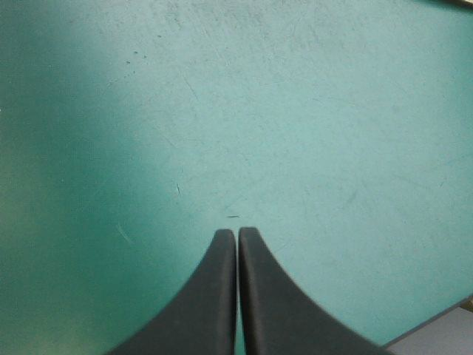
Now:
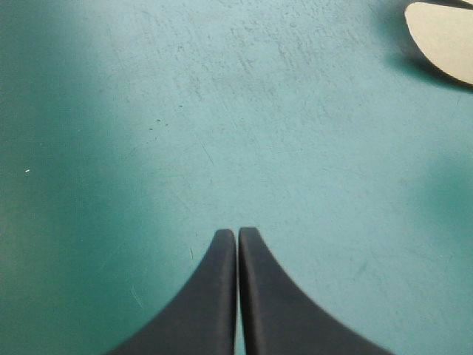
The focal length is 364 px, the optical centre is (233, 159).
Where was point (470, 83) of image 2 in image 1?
[470, 2]
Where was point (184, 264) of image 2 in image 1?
[171, 200]
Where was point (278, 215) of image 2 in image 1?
[266, 148]
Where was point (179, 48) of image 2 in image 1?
out of view
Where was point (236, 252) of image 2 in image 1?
on the gripper
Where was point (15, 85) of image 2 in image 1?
out of view
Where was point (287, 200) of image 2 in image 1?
[275, 132]
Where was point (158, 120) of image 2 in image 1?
[135, 52]
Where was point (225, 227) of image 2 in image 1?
[212, 162]
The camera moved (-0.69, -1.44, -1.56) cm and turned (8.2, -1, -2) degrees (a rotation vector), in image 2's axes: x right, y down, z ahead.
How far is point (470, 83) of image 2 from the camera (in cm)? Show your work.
Same point in image 1: (470, 2)
Lens distortion: small
Corrected for the turn = (470, 2) rotated by (-8.2, 1, 2) degrees = (472, 67)
Shift in y = 67 - 83 = -16 px
Pixels from centre = 67 - 159 = -92 px
Depth = (focal length * move down - pixels from centre * move ahead) / shift = (364 * (-1.44) - (-92) * (-1.56)) / (-16) = (-524.16 - 143.52) / (-16) = -667.68 / (-16) = 41.7 cm
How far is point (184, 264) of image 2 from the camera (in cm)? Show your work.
Same point in image 1: (171, 200)
Lens distortion: small
Corrected for the turn = (171, 200) rotated by (-8.2, 1, 2) degrees = (174, 252)
Shift in y = 252 - 264 = -12 px
Pixels from centre = 252 - 159 = 93 px
Depth = (focal length * move down - pixels from centre * move ahead) / shift = (364 * (-1.44) - 93 * (-1.56)) / (-12) = (-524.16 - (-145.08)) / (-12) = -379.08 / (-12) = 31.6 cm
